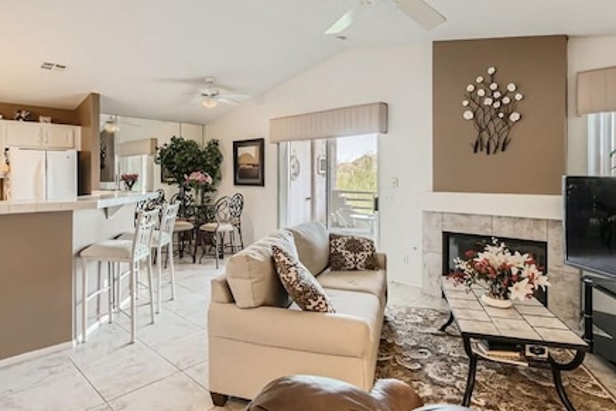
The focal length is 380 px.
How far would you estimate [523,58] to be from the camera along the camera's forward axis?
153 inches

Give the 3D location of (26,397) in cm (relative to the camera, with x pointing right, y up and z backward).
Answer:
(-170, -115, -230)

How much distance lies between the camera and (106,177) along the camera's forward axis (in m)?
5.87

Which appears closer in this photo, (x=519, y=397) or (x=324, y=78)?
(x=519, y=397)

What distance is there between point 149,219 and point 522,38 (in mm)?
3982

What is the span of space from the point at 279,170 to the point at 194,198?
1.81 meters

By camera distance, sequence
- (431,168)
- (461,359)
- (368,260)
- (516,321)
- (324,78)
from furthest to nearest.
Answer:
(324,78) → (431,168) → (368,260) → (461,359) → (516,321)

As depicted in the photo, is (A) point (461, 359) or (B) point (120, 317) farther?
(B) point (120, 317)

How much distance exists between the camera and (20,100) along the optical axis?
4926 mm

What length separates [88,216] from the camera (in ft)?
10.4

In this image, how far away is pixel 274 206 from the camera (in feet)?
20.4

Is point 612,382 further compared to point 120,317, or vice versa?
point 120,317

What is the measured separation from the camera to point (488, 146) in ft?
13.5

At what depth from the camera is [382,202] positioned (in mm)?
5007

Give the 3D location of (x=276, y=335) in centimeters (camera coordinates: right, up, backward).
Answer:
(-18, -71, -216)

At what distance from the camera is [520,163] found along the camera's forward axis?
13.1ft

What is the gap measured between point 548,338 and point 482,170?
2.27 meters

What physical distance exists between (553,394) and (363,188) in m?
3.22

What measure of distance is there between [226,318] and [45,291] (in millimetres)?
1581

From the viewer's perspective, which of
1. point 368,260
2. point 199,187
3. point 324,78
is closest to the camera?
point 368,260

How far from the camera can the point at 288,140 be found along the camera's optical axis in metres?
5.84

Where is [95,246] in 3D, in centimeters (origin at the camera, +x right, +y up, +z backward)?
(-172, -32, -302)

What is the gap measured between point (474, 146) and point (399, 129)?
3.06 feet
